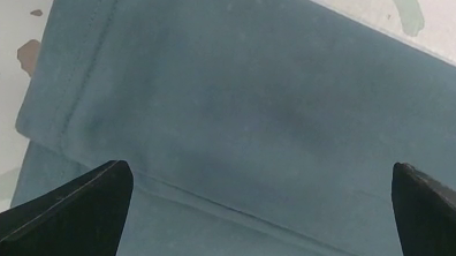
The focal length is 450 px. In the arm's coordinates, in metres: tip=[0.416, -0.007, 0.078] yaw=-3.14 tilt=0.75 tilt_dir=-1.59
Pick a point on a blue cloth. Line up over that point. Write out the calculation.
Blue cloth: pixel (260, 114)
Where the gripper would land: (262, 137)
Gap right in the picture ~ 0.000 m
Gap up in the picture ~ 0.011 m
Picture right, in the arm's axes = (cos(yaw), sin(yaw)) = (cos(-3.14), sin(-3.14)) = (-1.000, -0.002)
Picture up, in the arm's axes = (-sin(yaw), cos(yaw)) = (0.002, -1.000)
Move = gap right * picture right + gap up * picture up = 0.000 * (-1.000, -0.002) + 0.011 * (0.002, -1.000) = (0.000, -0.011) m
New position = tip + move = (0.416, -0.007) + (0.000, -0.011) = (0.416, -0.018) m
Distance to move = sqrt(0.000**2 + (-0.011)**2) = 0.011 m
Lined up already (within 0.02 m)? 0.011 < 0.02, so yes
